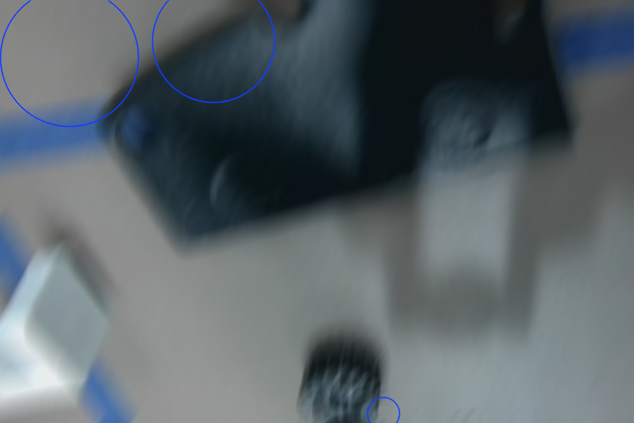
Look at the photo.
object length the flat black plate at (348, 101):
8.7 centimeters
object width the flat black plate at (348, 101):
4.0 centimeters
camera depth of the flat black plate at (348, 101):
12.6 centimeters
